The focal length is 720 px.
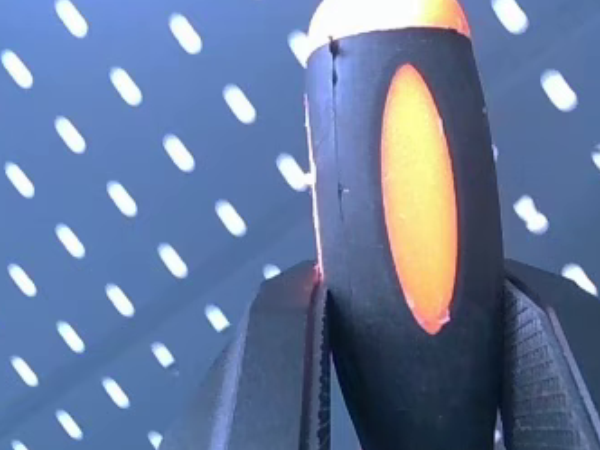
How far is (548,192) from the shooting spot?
17.1 centimetres

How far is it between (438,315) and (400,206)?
13mm

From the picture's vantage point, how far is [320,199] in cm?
8.8

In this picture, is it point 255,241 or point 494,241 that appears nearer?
point 494,241

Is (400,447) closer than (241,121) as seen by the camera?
Yes

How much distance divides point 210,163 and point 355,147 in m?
0.110

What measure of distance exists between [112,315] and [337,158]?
0.136m

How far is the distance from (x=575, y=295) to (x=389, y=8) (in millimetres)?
40

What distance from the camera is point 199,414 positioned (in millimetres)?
68

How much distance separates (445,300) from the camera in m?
0.081

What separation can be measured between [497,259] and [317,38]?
0.035 metres

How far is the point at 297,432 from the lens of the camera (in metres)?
0.063

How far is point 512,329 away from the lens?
3.27 inches

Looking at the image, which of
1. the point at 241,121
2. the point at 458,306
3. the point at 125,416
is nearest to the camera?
the point at 458,306

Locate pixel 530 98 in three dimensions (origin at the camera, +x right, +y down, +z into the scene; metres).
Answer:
(0.055, -0.030, 0.167)

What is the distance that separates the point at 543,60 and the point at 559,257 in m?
0.049

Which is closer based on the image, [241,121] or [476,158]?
[476,158]

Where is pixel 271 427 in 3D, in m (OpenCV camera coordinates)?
(-0.002, 0.018, 0.064)

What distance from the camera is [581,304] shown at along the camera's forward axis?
78 mm

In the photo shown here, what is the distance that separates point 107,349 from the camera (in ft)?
0.677

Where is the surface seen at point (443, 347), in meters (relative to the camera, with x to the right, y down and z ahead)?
(0.017, 0.014, 0.081)

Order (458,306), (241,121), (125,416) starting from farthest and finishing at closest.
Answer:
(125,416) > (241,121) > (458,306)

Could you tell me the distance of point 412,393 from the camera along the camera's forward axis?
3.22 inches
